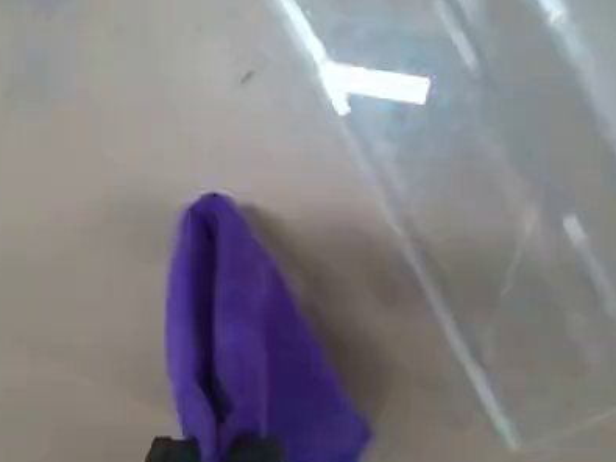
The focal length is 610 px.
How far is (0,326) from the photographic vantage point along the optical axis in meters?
0.36

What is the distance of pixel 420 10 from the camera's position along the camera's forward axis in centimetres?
32.4

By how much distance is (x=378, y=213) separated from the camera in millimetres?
340

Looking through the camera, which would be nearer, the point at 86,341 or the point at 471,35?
the point at 471,35

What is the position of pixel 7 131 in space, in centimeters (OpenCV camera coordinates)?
(-17.7, -5.9, 34.6)

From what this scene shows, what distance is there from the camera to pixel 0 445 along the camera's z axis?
37.6 centimetres

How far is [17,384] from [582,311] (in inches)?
13.51

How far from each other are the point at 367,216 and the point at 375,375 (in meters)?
0.09

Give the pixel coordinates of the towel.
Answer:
[244, 351]

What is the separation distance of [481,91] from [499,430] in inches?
7.53

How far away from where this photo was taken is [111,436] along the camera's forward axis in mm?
370

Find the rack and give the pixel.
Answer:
[532, 163]

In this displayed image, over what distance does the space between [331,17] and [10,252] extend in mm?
232

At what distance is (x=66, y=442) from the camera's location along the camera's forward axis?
1.223ft

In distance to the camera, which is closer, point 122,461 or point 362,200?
point 362,200

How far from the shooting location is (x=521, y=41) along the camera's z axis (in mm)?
323

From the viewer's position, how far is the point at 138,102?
1.112 ft

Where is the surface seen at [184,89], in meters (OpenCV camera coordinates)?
(-0.069, -0.078, 0.337)
